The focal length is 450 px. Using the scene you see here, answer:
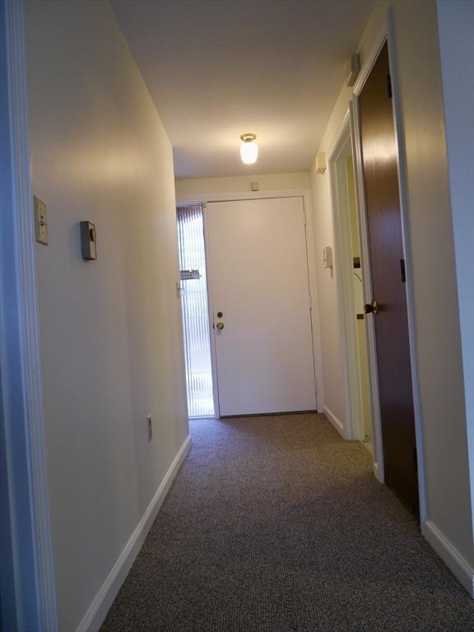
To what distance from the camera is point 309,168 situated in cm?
416

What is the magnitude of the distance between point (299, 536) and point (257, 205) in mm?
3124

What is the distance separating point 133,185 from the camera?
2.12 metres

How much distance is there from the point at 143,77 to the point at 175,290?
134 cm

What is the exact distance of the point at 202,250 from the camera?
4.25 meters

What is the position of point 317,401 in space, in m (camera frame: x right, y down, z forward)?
(0.75, 0.80, 4.18)

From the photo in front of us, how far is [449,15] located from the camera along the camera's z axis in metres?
1.36

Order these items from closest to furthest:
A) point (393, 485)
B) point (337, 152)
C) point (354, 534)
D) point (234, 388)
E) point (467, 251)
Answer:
point (467, 251)
point (354, 534)
point (393, 485)
point (337, 152)
point (234, 388)

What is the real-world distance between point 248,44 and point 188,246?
2.22m

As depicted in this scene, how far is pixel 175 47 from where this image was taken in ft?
7.20

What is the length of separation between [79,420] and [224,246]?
3108 mm

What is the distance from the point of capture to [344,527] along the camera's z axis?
187 centimetres

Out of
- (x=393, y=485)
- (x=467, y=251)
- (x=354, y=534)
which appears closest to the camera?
(x=467, y=251)

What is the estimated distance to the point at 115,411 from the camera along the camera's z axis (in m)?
1.63

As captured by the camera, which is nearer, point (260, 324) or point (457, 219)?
point (457, 219)

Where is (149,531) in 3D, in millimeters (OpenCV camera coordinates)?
(-381, 935, 1947)

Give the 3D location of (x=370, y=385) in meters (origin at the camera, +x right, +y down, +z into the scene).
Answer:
(0.71, 0.37, 2.38)

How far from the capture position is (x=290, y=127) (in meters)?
3.23

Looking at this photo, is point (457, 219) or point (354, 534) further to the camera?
point (354, 534)

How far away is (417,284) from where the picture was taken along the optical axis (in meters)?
1.67

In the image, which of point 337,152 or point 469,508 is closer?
point 469,508

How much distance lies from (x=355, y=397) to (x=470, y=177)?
2.11 m

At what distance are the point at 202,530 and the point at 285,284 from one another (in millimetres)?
2666
